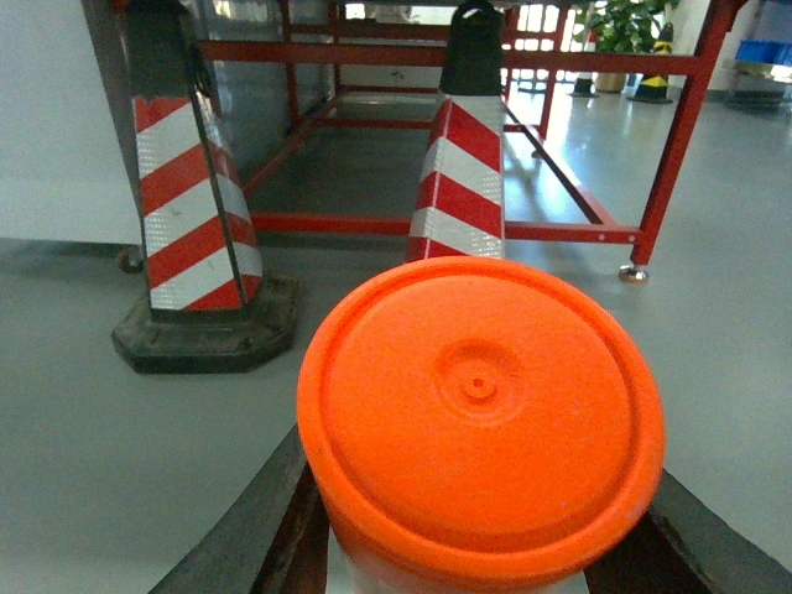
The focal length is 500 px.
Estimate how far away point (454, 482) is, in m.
0.062
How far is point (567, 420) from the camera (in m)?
0.064
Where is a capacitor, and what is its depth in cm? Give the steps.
Pixel: (482, 410)
Opposite edges: (297, 425), (663, 425)
Span in the image = 663 − 297 = 366 px
Physical span ≈ 4.7 cm
Depth = focal length × physical span ÷ span in the image = 500 × 4.7 ÷ 366 = 6.4 cm
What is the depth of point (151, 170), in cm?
89.3
